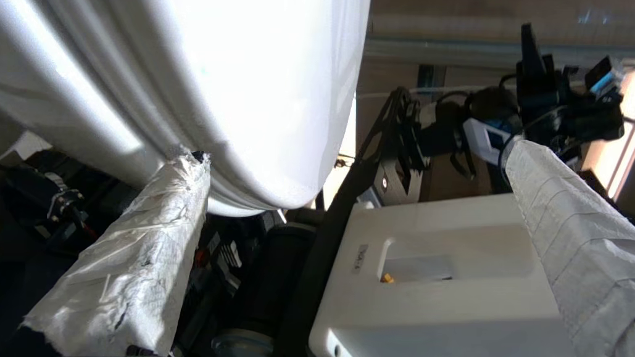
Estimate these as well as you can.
If you measured straight from pixel (418, 161) to pixel (377, 285) with a ruler, what would you get? I need it in millimeters. No need to be exact. Answer in a sentence.
Answer:
The distance from pixel (418, 161) to pixel (377, 285) is 332 mm.
Answer this for the image: pixel (381, 155) closer to the camera than pixel (439, 65)? Answer yes or no.
Answer:
yes
please estimate depth for pixel (418, 161)
I need it in millimeters. No need to be exact. Answer in a sentence.
Answer:
Along the camera's viewing axis, pixel (418, 161) is 675 mm out.
What's the distance to pixel (32, 284) from the camera position? I need it in millimeters. No need to be exact. Answer in a sentence.
Answer:
From the lens, pixel (32, 284) is about 364 mm away.
Distance between pixel (381, 155) and pixel (406, 218) please
I need it in millimeters. No need to be exact. Answer in a sentence.
Answer:
The 3D distance between pixel (381, 155) and pixel (406, 218) comes to 147 mm.
